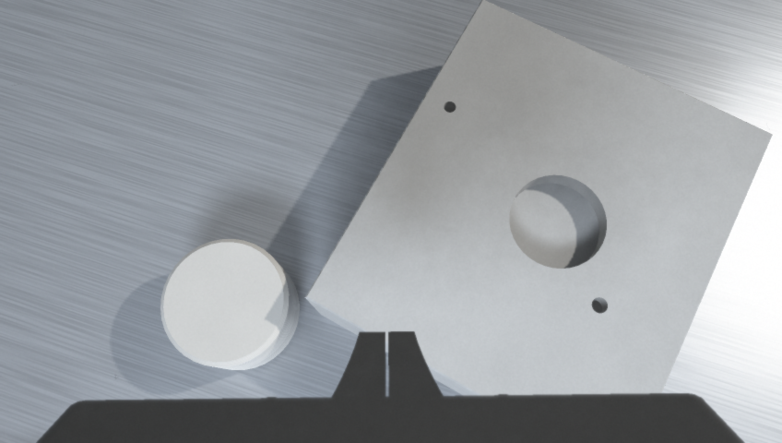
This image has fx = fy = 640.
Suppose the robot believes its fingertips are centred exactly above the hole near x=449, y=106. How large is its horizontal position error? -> 8.4 cm
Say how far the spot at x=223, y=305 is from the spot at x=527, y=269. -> 9.9 cm
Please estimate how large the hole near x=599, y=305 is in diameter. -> 0.5 cm
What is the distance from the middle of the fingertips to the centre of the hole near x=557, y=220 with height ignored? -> 6.7 cm
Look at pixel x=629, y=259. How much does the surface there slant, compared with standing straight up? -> 90 deg
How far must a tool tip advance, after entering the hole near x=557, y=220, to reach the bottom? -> 0.8 cm
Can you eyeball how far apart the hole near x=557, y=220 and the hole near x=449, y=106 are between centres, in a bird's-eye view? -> 5.1 cm
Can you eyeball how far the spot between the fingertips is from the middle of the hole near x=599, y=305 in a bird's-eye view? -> 6.6 cm
